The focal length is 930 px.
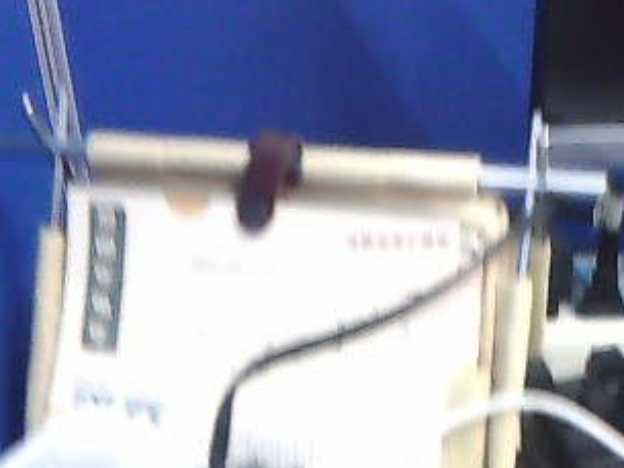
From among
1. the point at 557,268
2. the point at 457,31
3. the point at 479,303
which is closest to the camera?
the point at 479,303

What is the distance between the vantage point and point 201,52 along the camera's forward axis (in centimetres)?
54.0

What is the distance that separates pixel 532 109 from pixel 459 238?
8.4 centimetres

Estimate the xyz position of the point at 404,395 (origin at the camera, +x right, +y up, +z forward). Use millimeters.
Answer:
(34, -61, 346)

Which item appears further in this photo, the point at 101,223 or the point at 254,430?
the point at 101,223

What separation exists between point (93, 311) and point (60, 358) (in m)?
0.023

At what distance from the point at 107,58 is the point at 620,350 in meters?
0.318

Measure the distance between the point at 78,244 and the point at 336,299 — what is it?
0.107 metres

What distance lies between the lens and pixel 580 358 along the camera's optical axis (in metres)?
0.433

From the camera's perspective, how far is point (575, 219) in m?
0.498

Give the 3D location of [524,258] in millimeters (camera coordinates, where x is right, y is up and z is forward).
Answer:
(79, -9, 339)

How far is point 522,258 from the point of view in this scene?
1.114 ft

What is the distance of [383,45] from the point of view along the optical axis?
0.537 meters

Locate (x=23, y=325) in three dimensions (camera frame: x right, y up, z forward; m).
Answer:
(-0.130, -0.043, 0.448)

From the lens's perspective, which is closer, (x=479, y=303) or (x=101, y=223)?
(x=479, y=303)

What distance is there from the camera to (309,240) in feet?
1.176

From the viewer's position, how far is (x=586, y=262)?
1.654 ft

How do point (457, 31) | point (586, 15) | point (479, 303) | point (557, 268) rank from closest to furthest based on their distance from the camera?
point (479, 303) < point (586, 15) < point (557, 268) < point (457, 31)

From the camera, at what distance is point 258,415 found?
0.358 m

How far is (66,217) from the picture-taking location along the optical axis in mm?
396

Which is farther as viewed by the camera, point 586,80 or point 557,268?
point 557,268

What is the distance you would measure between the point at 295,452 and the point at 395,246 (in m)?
0.088

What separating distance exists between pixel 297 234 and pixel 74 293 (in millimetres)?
94
